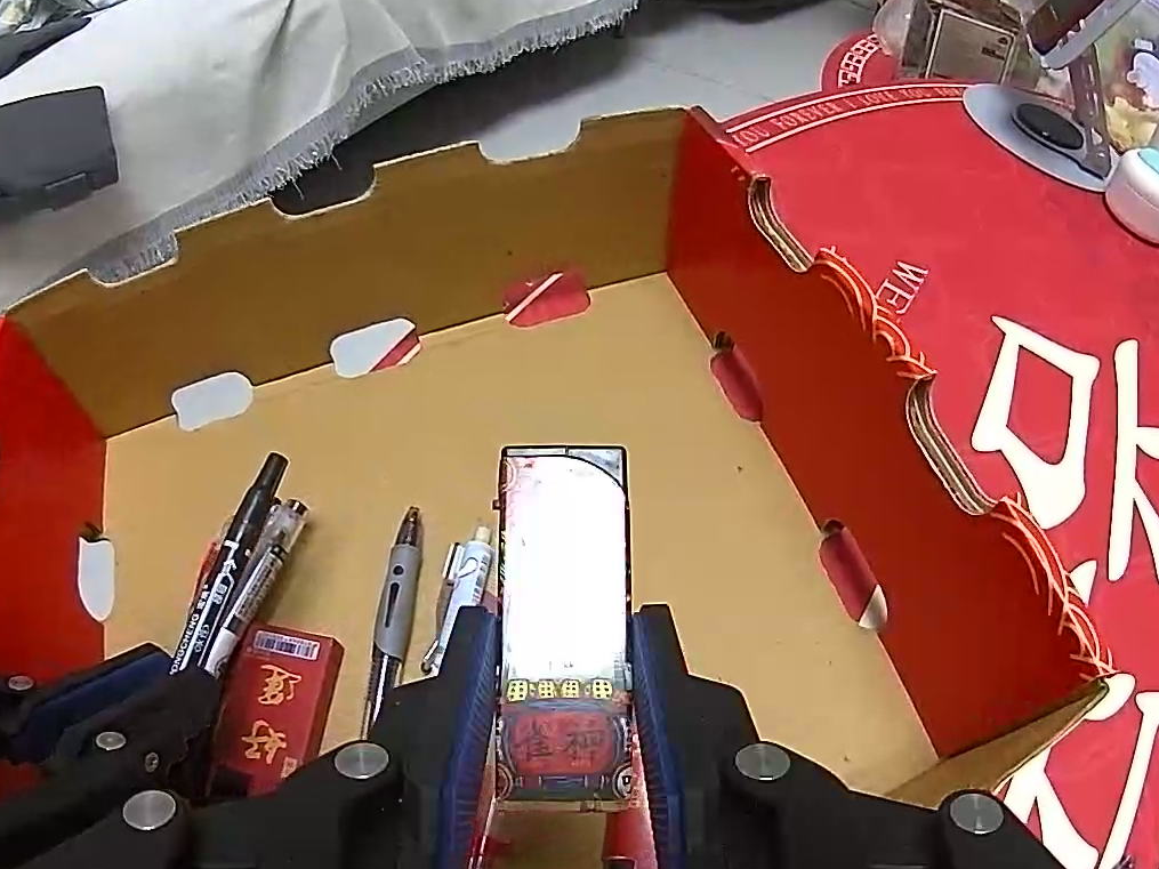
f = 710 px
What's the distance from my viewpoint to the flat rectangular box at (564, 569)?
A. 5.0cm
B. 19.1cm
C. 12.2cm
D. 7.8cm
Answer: C.
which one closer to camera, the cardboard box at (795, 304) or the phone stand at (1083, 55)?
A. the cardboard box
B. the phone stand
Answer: A.
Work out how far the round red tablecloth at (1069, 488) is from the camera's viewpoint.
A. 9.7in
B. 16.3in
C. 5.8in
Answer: A.
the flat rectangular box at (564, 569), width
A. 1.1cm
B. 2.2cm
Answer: B.
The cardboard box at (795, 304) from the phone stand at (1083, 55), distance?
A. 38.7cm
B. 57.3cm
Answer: A.
